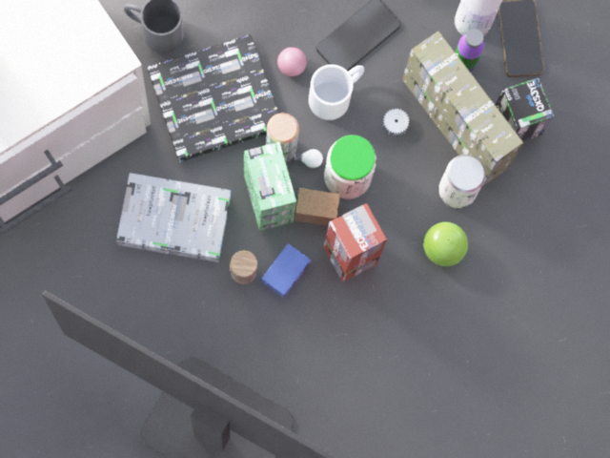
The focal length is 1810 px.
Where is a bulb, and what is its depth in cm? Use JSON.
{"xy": [310, 158], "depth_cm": 311.1}
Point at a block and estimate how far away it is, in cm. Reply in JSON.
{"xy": [285, 270], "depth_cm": 307.0}
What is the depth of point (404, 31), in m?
3.200
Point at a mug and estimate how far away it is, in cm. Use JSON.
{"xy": [332, 91], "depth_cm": 316.7}
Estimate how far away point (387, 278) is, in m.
3.102
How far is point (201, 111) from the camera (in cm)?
312.8
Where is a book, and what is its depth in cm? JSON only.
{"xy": [173, 218], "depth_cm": 307.4}
